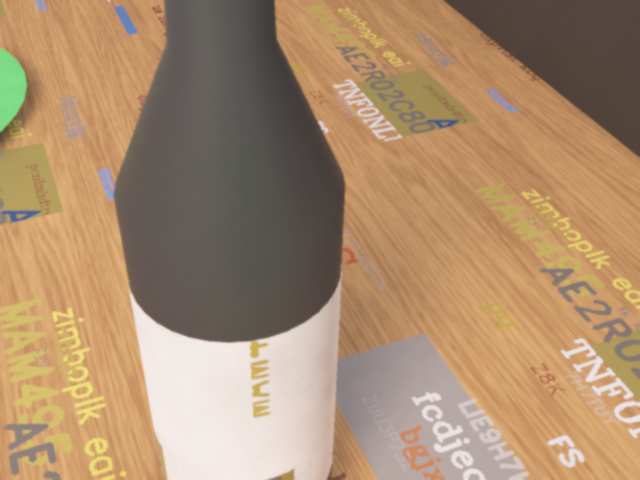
Checking point (x=8, y=36) against point (x=263, y=145), the farther from the camera turns out to be point (x=8, y=36).
Checking point (x=540, y=21) against point (x=193, y=365), the farther from the camera turns out to be point (x=540, y=21).
Checking point (x=3, y=103) against point (x=132, y=258), the farther from the camera turns out to be point (x=3, y=103).
The depth at point (x=157, y=400) is 0.306 metres.
The 3D distance between point (x=132, y=258) and point (x=157, y=400) comes to 0.069 metres.
